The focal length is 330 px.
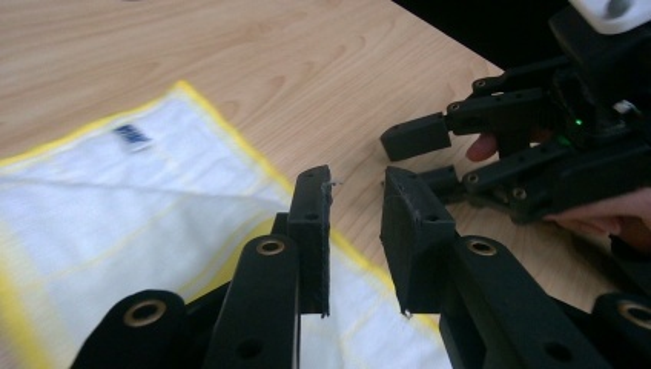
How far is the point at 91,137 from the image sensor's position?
18.9 cm

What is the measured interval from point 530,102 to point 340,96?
13.7 cm

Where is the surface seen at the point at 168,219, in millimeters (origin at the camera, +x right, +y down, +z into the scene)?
(-74, 16, 157)

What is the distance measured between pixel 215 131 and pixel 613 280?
0.283 metres

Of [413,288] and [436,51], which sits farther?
[436,51]

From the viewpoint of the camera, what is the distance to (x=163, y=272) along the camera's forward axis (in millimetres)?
142

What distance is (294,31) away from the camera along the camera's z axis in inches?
12.15

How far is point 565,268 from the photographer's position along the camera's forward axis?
0.726 ft

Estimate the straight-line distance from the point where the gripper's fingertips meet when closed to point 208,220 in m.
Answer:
0.081

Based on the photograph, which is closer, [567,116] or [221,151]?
[567,116]

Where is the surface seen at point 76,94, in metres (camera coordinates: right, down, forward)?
(-0.156, -0.056, 0.207)

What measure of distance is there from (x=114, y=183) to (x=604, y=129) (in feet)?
0.778

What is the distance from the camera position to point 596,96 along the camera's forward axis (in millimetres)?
142

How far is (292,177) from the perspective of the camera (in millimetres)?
210

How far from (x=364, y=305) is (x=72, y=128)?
193 mm

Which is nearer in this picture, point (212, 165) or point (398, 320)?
point (398, 320)

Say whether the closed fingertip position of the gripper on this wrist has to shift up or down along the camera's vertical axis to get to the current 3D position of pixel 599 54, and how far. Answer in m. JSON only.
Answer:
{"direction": "up", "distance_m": 0.058}

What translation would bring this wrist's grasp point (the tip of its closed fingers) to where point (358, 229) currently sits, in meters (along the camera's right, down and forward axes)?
(0.010, 0.019, 0.086)

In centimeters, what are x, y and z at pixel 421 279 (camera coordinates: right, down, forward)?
(2.2, 2.2, 7.6)

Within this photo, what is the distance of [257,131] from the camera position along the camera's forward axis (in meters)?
0.225

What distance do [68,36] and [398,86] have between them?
256mm

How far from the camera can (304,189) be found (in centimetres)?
8.9

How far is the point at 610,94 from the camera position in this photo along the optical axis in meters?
0.138

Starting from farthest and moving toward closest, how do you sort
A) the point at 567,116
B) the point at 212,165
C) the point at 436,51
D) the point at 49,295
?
the point at 436,51 > the point at 212,165 > the point at 567,116 > the point at 49,295

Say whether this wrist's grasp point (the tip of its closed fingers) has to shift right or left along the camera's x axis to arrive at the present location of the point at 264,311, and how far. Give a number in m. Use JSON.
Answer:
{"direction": "left", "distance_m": 0.019}

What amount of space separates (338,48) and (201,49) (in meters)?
0.122

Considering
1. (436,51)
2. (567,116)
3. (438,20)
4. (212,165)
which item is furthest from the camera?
(438,20)
